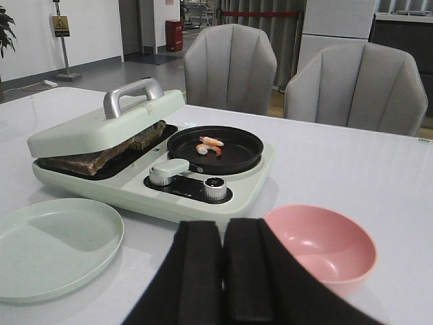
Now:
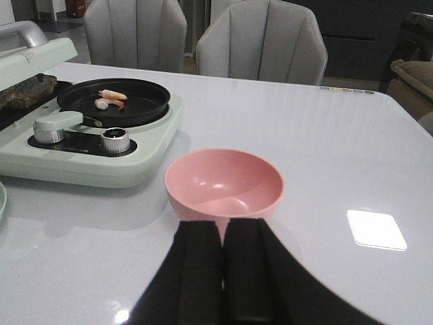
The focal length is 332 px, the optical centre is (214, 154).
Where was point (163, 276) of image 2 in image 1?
on the gripper
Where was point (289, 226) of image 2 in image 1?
[379, 295]
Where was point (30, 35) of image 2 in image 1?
[151, 90]
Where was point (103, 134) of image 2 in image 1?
[205, 182]
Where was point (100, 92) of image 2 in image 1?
[201, 138]
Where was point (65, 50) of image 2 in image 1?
[176, 101]
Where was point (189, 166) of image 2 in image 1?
[279, 220]
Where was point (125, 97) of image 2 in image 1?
[222, 144]
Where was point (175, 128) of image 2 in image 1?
[266, 177]
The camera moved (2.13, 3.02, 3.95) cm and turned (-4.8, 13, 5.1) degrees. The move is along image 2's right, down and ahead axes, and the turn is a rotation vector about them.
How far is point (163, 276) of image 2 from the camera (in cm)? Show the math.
In image 1: it moves with the camera, so can't triangulate
Depth ≈ 8.7 cm
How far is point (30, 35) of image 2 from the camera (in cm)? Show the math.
In image 1: (151, 90)
Lens distortion: small
Without the rotation = (151, 90) rotated by (4.8, -13, -5.1) degrees = (58, 64)
Parallax in y = 64 - 35 = 29 px
Pixels from centre = 64 - 154 = -90 px
Depth = (focal length * move down - pixels from centre * move ahead) / parallax = (332 * 3.02 - (-90) * 3.95) / 29 = (1002.64 - (-355.5)) / 29 = 1358.14 / 29 = 46.8 cm
